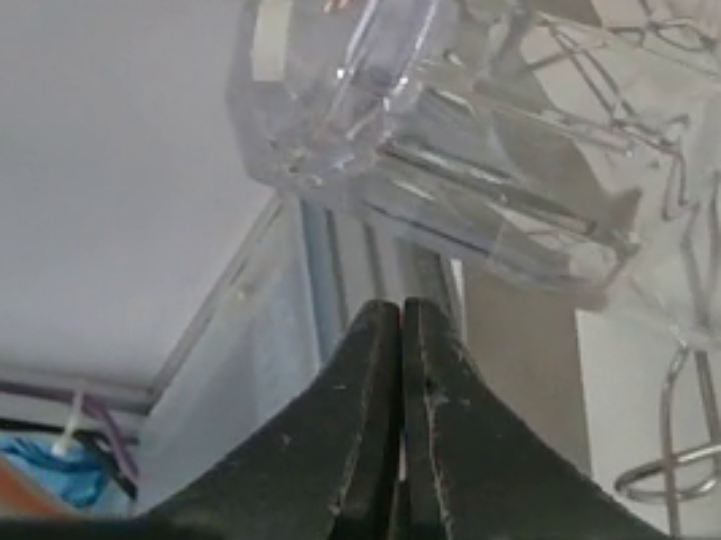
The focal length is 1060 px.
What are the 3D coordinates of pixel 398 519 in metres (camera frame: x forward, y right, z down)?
(0.094, 0.003, 0.021)

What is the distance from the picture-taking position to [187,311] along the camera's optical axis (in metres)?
0.62

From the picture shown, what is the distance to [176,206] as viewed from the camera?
0.55m

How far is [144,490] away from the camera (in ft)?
2.08

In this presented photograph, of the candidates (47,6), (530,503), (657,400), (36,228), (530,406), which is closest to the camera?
(530,503)

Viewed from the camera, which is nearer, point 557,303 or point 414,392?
point 414,392

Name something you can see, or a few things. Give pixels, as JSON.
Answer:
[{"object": "racked clear glass cup", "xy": [498, 63]}]

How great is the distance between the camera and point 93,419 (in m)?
0.64

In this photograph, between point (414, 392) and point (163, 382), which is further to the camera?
point (163, 382)

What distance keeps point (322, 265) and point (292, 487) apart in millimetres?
397

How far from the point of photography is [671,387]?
0.841ft

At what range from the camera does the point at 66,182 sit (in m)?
0.53

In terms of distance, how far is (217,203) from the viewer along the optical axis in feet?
1.82

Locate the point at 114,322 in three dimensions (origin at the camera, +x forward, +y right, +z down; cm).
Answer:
(62.1, -14.0, 2.9)

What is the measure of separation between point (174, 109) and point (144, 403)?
22.1cm

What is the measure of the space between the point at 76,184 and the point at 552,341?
1.189 ft

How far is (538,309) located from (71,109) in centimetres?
33.0

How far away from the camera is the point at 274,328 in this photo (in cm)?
51.2
